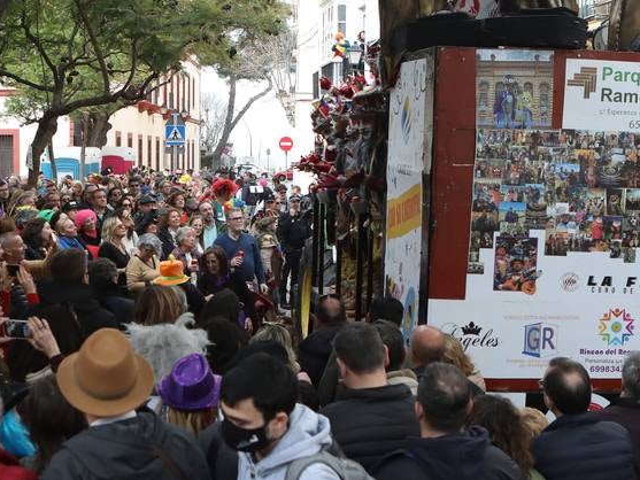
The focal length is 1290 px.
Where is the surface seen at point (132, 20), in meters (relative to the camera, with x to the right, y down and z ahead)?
(-3.07, -3.61, 20.90)

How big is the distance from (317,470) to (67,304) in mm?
4275

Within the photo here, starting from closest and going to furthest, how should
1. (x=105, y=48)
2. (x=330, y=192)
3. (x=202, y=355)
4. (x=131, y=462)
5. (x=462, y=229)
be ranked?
(x=131, y=462), (x=202, y=355), (x=462, y=229), (x=330, y=192), (x=105, y=48)

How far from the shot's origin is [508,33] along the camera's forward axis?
7.52 metres

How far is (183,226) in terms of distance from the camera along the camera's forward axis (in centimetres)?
1504

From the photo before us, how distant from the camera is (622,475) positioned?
5173 millimetres

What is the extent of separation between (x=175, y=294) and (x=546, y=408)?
2.29 meters

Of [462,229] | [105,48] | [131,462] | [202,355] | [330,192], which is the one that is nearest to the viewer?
[131,462]

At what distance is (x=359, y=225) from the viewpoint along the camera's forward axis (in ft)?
31.7

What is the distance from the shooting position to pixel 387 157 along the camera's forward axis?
859 centimetres

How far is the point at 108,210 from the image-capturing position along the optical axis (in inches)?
619

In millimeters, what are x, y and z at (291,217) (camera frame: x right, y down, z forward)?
(-345, -265, 15265)

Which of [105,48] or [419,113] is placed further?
[105,48]

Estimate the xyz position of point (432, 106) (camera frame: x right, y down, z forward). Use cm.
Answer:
(63, -75, 732)

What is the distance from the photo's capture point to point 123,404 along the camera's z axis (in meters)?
3.97

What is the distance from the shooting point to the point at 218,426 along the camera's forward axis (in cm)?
454

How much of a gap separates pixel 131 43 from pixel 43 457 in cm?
1895

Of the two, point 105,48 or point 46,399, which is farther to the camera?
point 105,48

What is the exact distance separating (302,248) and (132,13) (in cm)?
774

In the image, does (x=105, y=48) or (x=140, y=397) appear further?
(x=105, y=48)

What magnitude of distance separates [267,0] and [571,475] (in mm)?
20823

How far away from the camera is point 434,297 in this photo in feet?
24.0

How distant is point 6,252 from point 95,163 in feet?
89.5
